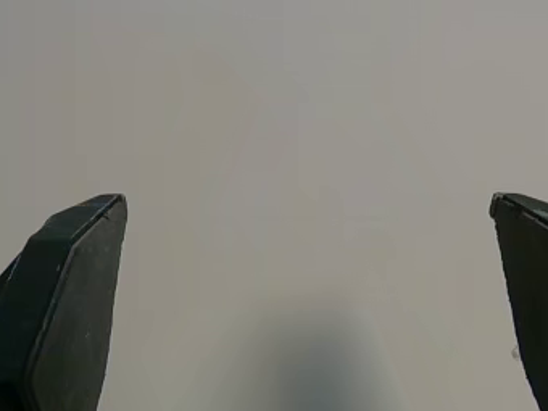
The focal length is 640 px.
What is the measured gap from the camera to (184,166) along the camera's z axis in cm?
20.9

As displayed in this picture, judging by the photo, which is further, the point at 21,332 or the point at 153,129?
the point at 153,129

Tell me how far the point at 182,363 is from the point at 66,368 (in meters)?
0.074

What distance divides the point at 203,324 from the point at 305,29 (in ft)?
0.450

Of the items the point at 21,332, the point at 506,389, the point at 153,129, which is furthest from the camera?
the point at 153,129

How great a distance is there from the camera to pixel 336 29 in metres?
0.255

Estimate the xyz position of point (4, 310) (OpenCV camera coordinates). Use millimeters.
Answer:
(-37, 14, 87)

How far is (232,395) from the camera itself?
159 mm

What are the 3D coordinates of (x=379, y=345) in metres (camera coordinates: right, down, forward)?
(0.027, 0.036, 0.166)

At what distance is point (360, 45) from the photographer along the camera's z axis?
9.75 inches

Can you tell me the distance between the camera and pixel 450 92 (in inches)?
9.01

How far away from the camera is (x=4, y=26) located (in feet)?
0.867

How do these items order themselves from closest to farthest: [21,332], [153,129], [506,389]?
[21,332], [506,389], [153,129]

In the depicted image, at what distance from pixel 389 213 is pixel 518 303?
81 millimetres

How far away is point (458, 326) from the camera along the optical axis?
0.553 ft

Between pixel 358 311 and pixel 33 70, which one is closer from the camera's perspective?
pixel 358 311

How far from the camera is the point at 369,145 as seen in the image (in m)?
0.212

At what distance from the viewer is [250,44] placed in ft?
0.822

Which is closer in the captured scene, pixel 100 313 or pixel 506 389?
pixel 100 313

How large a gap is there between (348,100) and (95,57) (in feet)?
0.334

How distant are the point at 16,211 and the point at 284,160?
0.286 ft

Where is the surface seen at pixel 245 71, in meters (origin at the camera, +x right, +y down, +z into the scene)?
(-0.011, -0.051, 0.240)

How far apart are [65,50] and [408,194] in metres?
0.149
